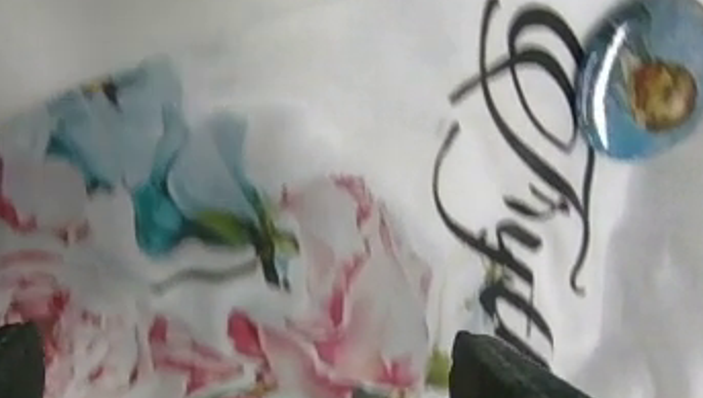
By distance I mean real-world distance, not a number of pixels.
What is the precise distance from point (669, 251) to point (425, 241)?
8.9 cm

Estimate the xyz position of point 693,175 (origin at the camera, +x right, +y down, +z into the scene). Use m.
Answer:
(0.096, -0.006, 0.263)

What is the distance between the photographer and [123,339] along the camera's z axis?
172 mm

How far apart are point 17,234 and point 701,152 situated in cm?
19.1

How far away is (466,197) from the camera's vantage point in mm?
219

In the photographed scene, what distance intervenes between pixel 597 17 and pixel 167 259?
0.402ft

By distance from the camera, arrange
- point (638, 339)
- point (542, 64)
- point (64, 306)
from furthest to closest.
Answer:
point (638, 339) → point (542, 64) → point (64, 306)

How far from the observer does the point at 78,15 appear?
0.489 feet

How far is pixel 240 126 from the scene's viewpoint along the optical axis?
0.175 meters

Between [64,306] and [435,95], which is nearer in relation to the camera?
[64,306]

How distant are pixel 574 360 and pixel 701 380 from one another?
0.035 metres

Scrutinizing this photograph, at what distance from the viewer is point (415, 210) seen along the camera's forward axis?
211 millimetres

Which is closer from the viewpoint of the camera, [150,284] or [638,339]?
[150,284]

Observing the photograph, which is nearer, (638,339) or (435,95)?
(435,95)

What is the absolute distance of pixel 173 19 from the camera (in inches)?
6.27

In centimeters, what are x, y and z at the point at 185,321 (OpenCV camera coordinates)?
(-3.4, 2.5, 17.5)

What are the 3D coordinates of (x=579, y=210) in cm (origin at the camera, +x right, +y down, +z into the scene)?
(6.1, 0.3, 24.7)

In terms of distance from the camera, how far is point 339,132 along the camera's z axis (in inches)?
7.47

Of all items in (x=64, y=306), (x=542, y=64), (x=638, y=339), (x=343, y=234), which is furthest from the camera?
(x=638, y=339)

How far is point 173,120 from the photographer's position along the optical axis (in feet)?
0.543

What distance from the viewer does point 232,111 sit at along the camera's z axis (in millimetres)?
173

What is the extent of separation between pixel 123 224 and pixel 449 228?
88 millimetres

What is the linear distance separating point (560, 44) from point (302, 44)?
7.3 centimetres
